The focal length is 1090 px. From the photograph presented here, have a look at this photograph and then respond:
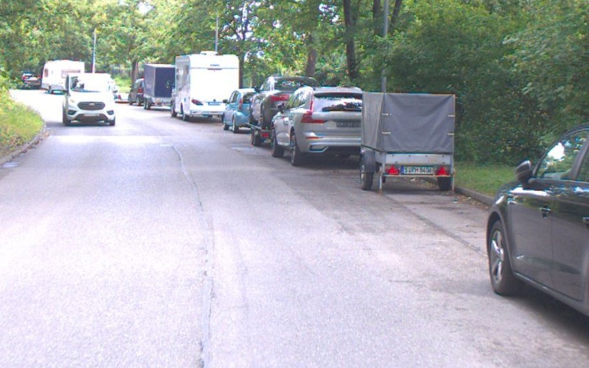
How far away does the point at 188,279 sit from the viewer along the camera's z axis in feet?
30.3

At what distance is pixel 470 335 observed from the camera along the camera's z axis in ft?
23.9

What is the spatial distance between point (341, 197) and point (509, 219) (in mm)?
7781

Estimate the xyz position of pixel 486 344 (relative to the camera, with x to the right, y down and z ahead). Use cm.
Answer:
(123, 97, 706)

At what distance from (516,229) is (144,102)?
57247 mm

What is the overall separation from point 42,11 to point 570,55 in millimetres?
28185

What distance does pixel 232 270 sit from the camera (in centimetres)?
975

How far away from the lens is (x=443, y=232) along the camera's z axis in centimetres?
1270

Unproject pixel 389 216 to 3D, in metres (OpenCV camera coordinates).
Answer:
(1.25, 0.40, 14.32)

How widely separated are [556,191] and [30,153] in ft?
63.8

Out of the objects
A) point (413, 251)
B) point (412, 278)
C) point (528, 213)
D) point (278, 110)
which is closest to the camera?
point (528, 213)

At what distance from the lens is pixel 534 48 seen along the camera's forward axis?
15404mm

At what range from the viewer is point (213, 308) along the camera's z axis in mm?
8042

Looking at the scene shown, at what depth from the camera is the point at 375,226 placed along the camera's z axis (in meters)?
13.1

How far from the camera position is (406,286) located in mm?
9053

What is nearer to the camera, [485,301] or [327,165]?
[485,301]

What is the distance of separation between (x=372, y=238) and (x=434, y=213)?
9.31 ft

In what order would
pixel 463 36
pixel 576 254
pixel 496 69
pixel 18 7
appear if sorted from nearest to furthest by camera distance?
pixel 576 254, pixel 496 69, pixel 463 36, pixel 18 7

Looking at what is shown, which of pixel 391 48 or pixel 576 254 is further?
pixel 391 48

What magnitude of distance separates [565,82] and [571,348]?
8.12 m

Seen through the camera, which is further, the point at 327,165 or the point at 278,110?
the point at 278,110

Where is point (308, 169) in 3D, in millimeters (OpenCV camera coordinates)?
(297, -279, 22029)

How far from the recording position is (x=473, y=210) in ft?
49.9
